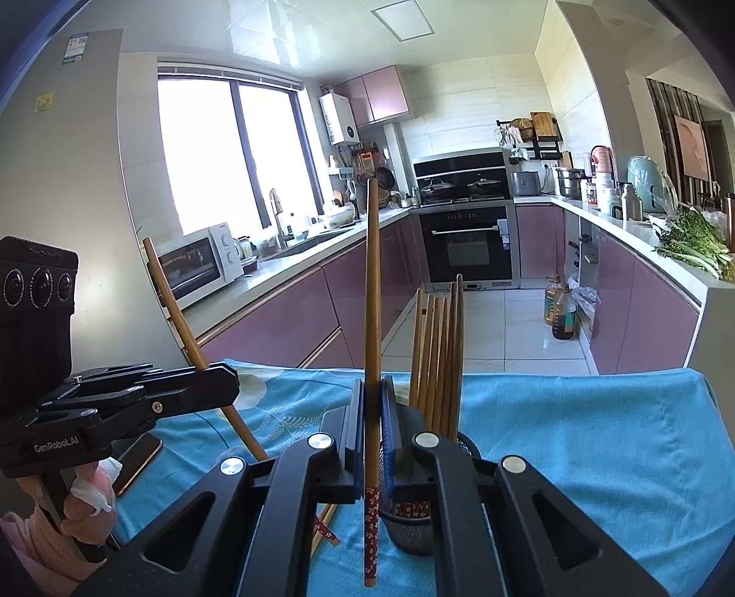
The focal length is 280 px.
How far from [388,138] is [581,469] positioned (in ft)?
9.80

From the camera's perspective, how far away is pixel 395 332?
6.675 ft

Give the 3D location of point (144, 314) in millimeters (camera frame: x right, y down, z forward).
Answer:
(-489, -8, 468)

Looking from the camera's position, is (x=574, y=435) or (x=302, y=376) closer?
(x=574, y=435)

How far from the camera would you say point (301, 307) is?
3.620 ft

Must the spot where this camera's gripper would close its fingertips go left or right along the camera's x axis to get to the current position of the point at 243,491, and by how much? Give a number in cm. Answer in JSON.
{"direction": "left", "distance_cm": 3.4}

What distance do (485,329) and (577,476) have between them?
5.650 feet

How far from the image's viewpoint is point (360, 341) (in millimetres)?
1532

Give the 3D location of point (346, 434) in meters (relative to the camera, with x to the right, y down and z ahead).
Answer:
(-0.007, 0.037, 0.084)

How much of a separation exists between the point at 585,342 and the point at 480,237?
123.2 cm

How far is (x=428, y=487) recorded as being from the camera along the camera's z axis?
6.5 cm

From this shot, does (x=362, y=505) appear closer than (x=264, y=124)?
Yes

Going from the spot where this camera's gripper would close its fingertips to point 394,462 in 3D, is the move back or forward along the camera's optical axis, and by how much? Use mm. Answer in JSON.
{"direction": "back", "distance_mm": 56}

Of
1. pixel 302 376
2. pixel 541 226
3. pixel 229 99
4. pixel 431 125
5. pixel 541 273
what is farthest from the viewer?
pixel 431 125

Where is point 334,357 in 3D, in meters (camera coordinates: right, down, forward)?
(-0.161, 0.181, 1.292)

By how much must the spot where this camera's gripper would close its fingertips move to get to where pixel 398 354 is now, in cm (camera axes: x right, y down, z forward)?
(19.0, 20.1, 167.8)

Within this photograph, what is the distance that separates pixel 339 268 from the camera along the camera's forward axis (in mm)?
1357

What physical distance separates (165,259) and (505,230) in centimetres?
223.2

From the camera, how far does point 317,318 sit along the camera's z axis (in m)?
1.20

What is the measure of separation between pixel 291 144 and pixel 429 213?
51.91 inches

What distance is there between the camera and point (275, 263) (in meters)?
1.21

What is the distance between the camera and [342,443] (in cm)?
8.1

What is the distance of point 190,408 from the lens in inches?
3.87

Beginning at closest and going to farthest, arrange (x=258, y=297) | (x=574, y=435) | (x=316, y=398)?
1. (x=574, y=435)
2. (x=316, y=398)
3. (x=258, y=297)

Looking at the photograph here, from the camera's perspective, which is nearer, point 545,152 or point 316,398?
point 316,398

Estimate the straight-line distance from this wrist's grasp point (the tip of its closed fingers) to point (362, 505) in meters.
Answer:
0.20

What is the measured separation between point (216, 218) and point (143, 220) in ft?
1.89
